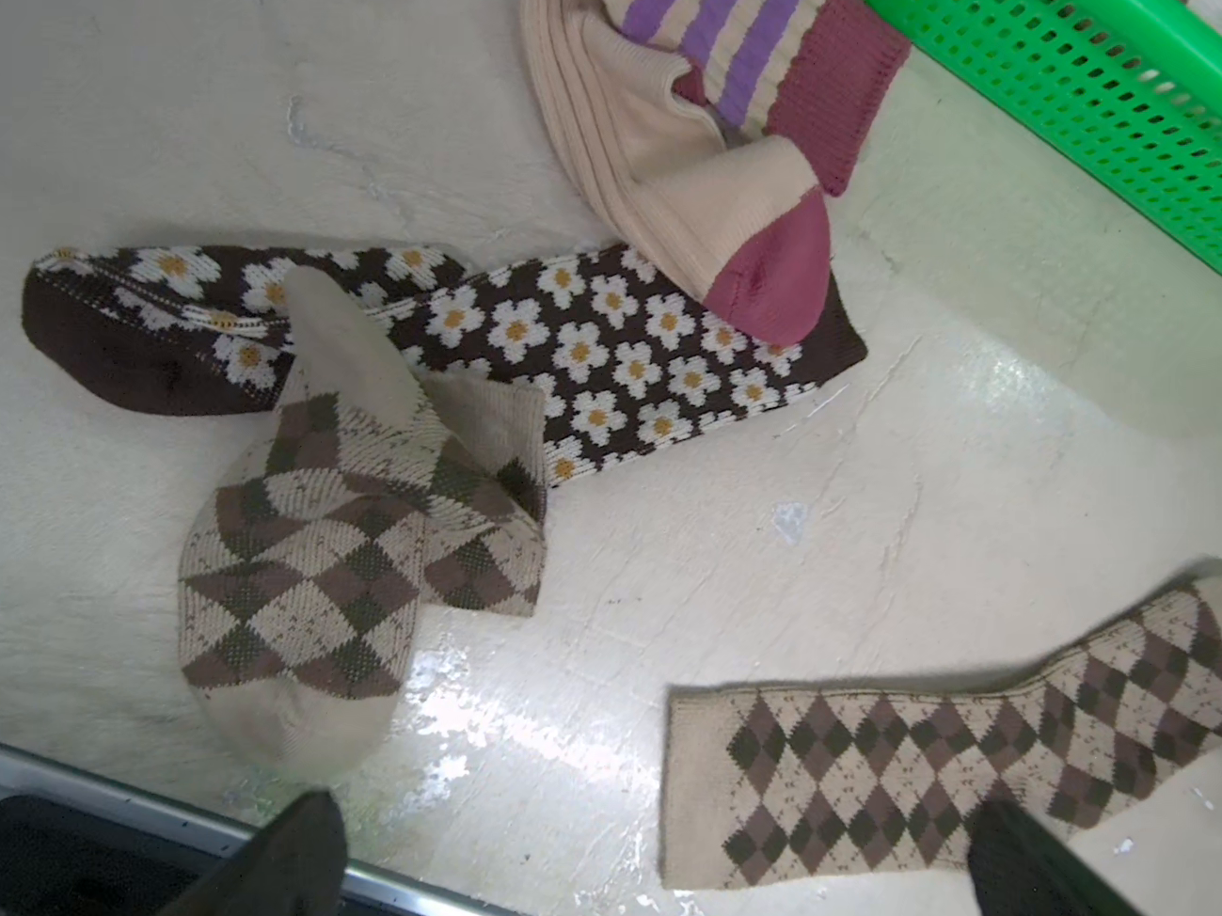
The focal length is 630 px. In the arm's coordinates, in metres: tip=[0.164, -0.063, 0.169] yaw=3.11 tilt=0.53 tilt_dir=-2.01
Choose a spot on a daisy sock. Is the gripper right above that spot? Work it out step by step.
Daisy sock: at (582, 347)
Where the gripper would land: (586, 618)
Gap right in the image ≈ -0.003 m
Gap up in the image ≈ 0.095 m
Image right, in the arm's axes = (cos(yaw), sin(yaw)) = (cos(3.11), sin(3.11)) = (-1.000, 0.032)
Image up, in the arm's axes = (-sin(yaw), cos(yaw)) = (-0.032, -1.000)
Move = gap right × image right + gap up × image up = -0.003 × (-1.000, 0.032) + 0.095 × (-0.032, -1.000) = (0.000, -0.095) m
New position = tip + move = (0.164, -0.063) + (0.000, -0.095) = (0.164, -0.158) m
Distance to move = √(0.000² + (-0.095)²) = 0.095 m
Lined up (within 0.02 m)? 0.095 ≥ 0.02, so no
